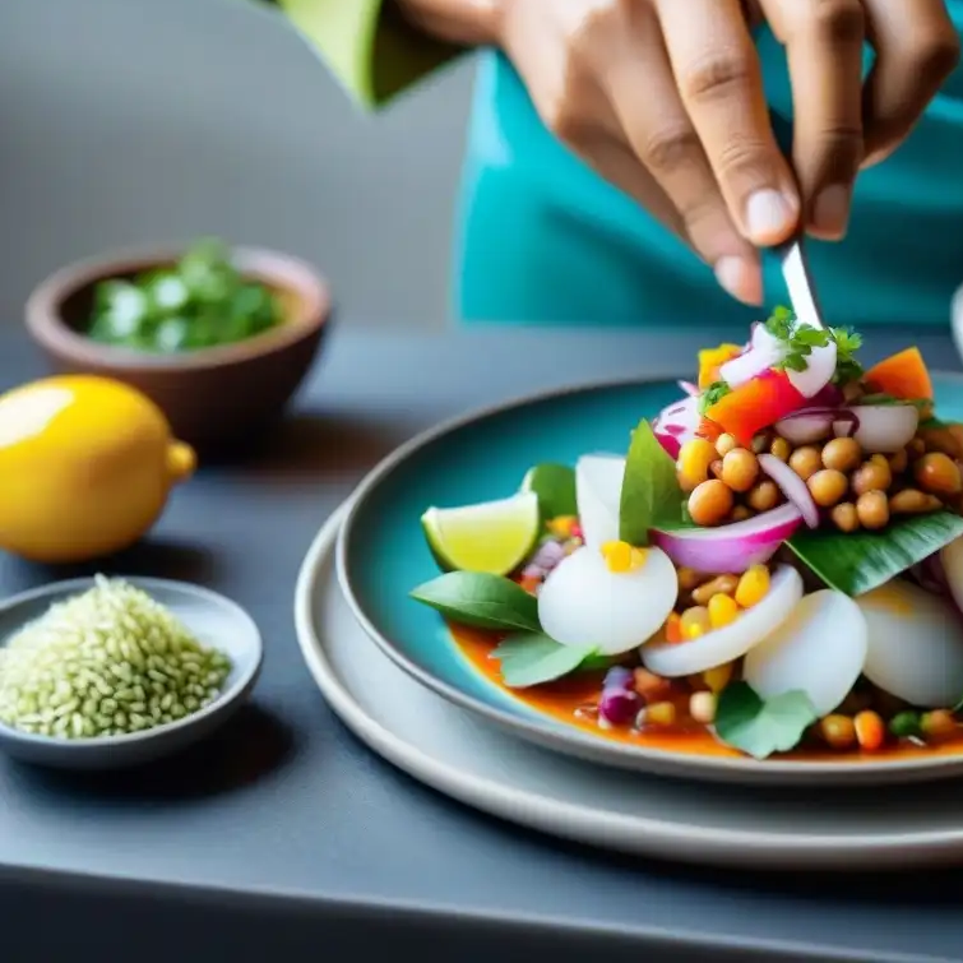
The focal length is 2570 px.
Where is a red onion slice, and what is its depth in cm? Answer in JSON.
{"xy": [728, 541], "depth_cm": 69.0}
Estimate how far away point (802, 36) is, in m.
0.75
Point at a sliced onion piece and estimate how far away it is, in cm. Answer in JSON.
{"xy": [727, 634], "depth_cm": 67.1}
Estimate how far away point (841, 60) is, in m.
0.76
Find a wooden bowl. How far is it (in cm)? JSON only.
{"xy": [197, 376], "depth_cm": 83.4}
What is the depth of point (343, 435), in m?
0.88
